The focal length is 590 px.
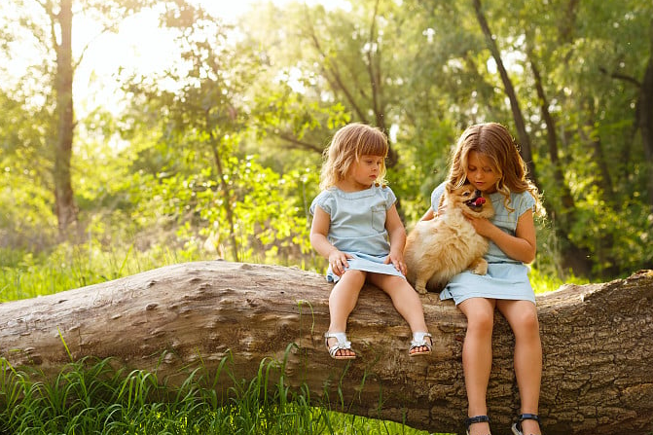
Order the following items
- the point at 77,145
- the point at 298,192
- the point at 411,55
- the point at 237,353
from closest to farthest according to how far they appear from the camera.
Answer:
the point at 237,353 < the point at 298,192 < the point at 411,55 < the point at 77,145

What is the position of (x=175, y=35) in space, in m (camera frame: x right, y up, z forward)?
(-1.93, 2.34, 7.62)

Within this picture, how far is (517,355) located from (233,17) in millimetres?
6490

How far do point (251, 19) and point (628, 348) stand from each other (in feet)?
52.5

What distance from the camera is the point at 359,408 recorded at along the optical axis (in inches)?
128

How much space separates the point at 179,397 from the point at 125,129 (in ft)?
21.0

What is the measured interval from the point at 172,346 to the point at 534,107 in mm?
14128

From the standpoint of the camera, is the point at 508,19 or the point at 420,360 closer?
the point at 420,360

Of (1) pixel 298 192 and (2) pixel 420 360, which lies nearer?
(2) pixel 420 360

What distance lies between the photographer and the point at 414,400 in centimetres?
320

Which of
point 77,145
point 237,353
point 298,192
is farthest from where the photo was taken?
point 77,145

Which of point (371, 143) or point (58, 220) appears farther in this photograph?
point (58, 220)

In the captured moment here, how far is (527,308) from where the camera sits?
321cm

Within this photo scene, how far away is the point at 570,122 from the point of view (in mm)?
15141

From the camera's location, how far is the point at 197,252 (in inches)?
298

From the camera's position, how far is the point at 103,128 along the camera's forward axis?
9.46 metres

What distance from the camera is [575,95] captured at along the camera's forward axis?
12786 mm

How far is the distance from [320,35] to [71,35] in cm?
711

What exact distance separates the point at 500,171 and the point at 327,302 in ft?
4.30

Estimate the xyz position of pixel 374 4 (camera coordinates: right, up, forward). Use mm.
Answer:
(1414, 6299, 17372)

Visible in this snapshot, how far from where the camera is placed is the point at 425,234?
3.54m

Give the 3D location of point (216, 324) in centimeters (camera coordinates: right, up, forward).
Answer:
(-59, -57, 315)

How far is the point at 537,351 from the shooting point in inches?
123
